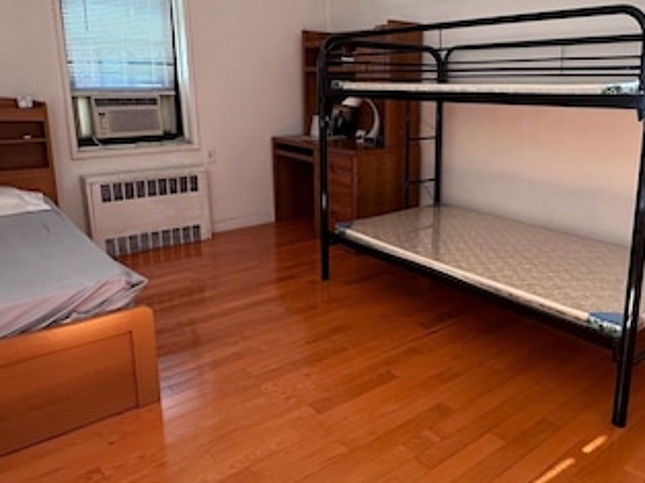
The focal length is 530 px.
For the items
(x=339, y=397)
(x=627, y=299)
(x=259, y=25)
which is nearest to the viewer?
(x=627, y=299)

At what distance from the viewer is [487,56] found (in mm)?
3187

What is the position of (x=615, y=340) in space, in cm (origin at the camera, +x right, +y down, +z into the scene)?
(106, 35, 179)

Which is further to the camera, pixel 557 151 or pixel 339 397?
pixel 557 151

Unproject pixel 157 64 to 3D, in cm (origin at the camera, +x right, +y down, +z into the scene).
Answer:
(-121, -136, 409)

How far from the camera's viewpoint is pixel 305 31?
4474 mm

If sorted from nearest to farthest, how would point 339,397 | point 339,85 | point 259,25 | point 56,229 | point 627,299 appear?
1. point 627,299
2. point 339,397
3. point 56,229
4. point 339,85
5. point 259,25

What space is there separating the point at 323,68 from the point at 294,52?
1692 mm

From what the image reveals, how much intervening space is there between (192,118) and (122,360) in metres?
2.51

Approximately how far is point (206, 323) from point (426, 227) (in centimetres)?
133

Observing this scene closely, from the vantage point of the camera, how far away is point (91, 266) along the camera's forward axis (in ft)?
7.33

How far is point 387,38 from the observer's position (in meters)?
3.67

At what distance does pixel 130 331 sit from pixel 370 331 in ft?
3.63

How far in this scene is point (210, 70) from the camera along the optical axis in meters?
4.17

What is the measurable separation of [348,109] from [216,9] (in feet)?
4.17

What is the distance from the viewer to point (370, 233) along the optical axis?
3034 millimetres

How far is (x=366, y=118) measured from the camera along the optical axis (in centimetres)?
407

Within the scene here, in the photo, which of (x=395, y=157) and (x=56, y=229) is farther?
(x=395, y=157)

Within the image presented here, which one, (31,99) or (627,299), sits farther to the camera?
(31,99)

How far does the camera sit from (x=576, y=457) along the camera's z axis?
1741 millimetres

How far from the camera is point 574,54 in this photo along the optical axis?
2681 mm

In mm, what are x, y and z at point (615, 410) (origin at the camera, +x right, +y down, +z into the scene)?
(1088, 615, 1861)

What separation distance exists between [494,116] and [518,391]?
5.99ft
